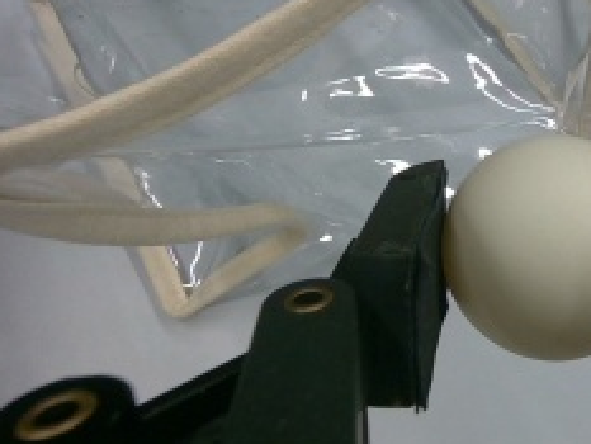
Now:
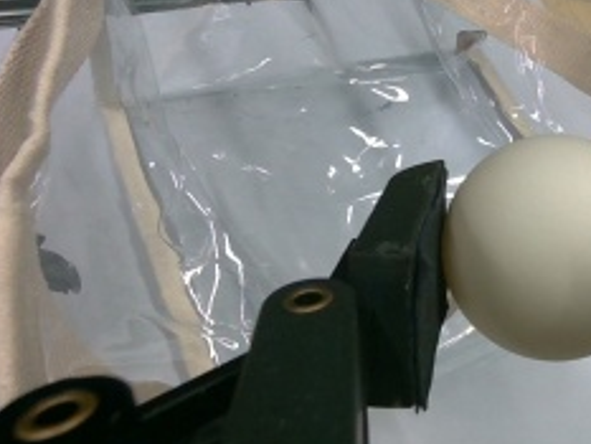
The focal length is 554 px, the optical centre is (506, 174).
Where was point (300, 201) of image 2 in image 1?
[252, 87]
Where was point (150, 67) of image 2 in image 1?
out of view
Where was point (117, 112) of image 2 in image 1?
[44, 5]
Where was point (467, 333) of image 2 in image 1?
hidden
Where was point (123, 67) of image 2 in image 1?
out of view
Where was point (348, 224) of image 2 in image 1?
[305, 107]
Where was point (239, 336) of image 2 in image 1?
[191, 214]
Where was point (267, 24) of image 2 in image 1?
out of view
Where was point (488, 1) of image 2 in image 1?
out of view
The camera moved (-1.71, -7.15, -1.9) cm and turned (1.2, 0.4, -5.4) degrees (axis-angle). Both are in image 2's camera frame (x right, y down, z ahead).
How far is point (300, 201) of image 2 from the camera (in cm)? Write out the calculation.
Match in image 1: (252, 87)
Lens distortion: small
With the camera's turn undone = (252, 87) rotated by (-1.2, -0.4, 5.4) degrees = (257, 75)
Disparity in y = 75 − 201 = -126 px
Pixels from centre = 75 − 174 = -99 px
Depth = (focal length × move down − pixels from centre × move ahead) / disparity = (554 × (-7.15) − (-99) × (-1.9)) / (-126) = (-3961.1 − 188.1) / (-126) = -4149.2 / (-126) = 32.9 cm
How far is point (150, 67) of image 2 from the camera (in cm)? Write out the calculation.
Match in image 1: out of view, so can't triangulate
Estimated depth ≈ 33.3 cm
